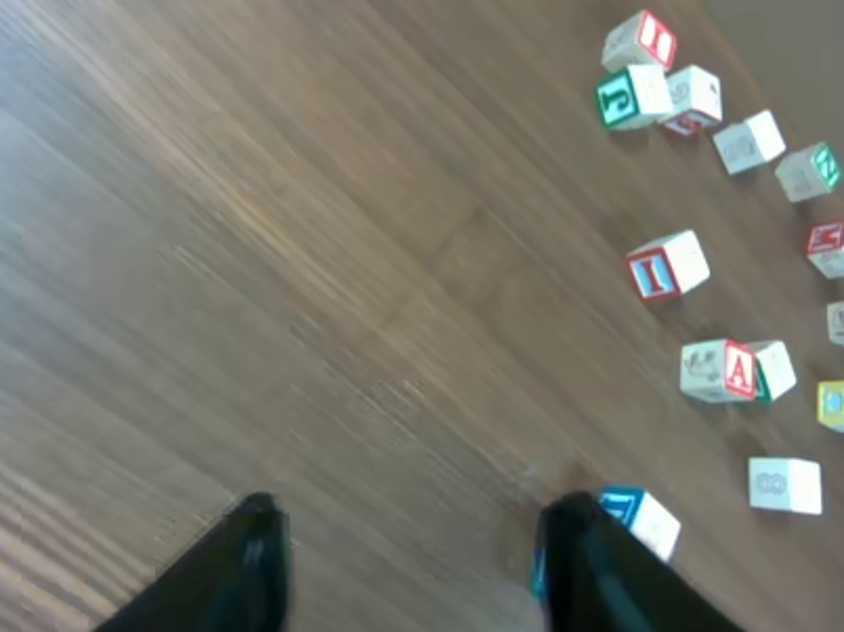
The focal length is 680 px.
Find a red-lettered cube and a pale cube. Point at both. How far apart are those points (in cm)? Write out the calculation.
Red-lettered cube: pixel (836, 242), depth: about 49.5 cm
Pale cube: pixel (748, 141), depth: about 45.8 cm
Gap across the image: about 10.5 cm
Depth gap = 49.5 - 45.8 = 3.7 cm
Straight-line distance = sqrt(gap across the image^2 + depth gap^2) = sqrt(10.5^2 + 3.7^2) = 11.1 cm
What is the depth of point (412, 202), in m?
0.330
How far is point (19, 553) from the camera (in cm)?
22.2
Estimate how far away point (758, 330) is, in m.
0.458
